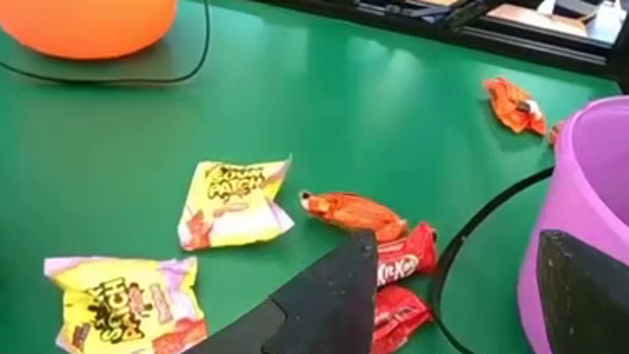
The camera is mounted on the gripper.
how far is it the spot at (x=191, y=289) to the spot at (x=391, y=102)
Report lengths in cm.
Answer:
That's roughly 27.3 cm.
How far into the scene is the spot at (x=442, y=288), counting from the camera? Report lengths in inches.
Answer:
It's roughly 13.9 in from the lens.
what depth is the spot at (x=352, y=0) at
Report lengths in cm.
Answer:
63.9 cm, roughly.
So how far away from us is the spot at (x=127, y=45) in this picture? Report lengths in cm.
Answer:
Looks like 50.5 cm.
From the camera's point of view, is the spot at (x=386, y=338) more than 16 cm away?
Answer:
yes
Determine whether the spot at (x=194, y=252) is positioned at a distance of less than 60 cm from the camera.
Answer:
yes
